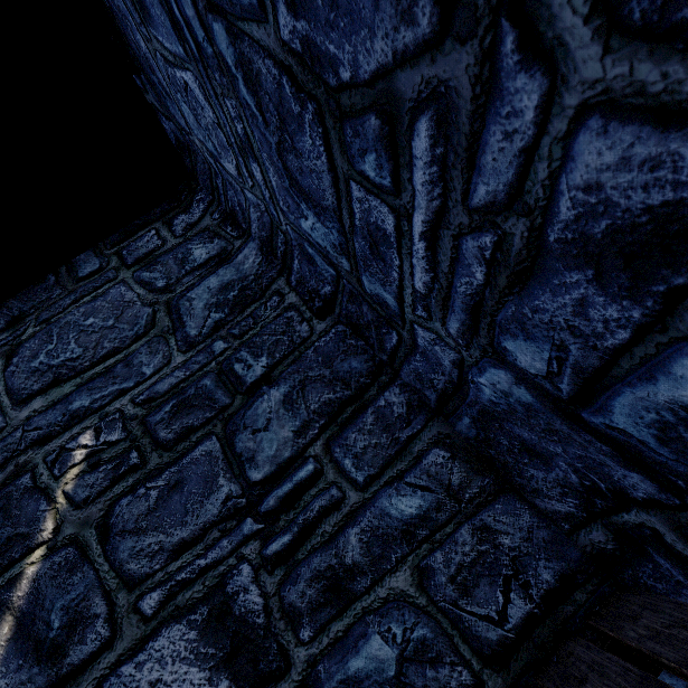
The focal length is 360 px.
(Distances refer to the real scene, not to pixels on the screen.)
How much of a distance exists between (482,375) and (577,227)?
3.14 ft

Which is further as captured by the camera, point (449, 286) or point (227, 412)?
point (227, 412)

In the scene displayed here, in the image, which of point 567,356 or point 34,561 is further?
point 34,561

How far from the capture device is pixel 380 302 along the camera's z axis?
212 cm

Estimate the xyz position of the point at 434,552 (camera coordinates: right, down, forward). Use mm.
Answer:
(502, 1154, 1982)

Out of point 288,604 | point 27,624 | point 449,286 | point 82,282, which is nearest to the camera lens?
point 449,286

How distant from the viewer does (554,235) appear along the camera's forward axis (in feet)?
2.91

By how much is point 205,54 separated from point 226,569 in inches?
111

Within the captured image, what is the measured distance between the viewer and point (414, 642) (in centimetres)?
181

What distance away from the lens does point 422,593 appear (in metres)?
1.90

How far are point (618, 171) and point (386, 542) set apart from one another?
2.01 m

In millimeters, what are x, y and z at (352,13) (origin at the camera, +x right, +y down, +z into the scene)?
(24, -867, 940)

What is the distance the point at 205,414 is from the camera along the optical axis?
2.60m

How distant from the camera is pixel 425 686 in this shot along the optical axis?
1728 millimetres

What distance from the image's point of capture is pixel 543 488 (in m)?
1.82

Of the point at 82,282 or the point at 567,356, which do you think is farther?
the point at 82,282

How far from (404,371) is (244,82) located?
1.77 metres

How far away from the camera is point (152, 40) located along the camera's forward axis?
2.35m

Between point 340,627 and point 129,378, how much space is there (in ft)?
7.53

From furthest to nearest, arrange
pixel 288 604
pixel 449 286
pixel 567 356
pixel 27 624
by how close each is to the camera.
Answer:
pixel 27 624 → pixel 288 604 → pixel 449 286 → pixel 567 356

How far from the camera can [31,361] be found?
3.10 m

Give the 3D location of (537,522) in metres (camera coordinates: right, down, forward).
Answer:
(1.02, 0.95, 1.89)

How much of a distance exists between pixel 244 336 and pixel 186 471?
1.06 m
